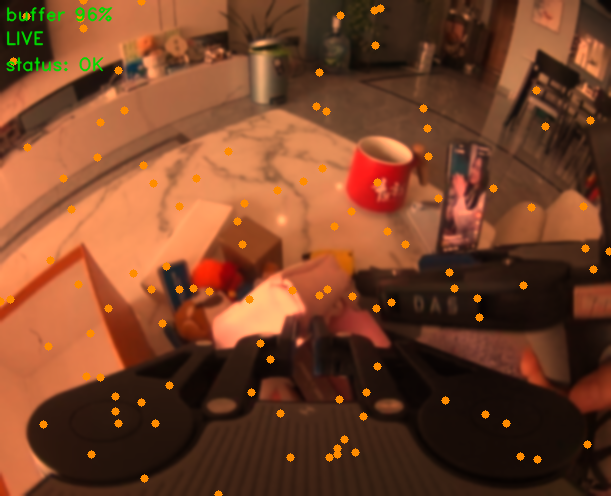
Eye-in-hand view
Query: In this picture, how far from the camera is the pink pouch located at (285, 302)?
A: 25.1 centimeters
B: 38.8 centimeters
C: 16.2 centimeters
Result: C
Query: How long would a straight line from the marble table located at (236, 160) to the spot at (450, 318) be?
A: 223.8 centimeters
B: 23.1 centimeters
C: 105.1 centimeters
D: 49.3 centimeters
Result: D
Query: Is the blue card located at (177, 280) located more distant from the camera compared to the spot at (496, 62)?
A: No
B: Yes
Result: A
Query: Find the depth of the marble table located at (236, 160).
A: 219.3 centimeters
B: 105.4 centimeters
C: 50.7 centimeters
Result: C
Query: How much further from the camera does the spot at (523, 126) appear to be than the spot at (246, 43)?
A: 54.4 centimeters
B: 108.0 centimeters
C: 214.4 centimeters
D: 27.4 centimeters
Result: A
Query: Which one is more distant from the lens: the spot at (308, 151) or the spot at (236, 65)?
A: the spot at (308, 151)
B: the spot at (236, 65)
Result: B
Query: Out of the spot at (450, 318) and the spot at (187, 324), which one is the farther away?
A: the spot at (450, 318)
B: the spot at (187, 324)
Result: B
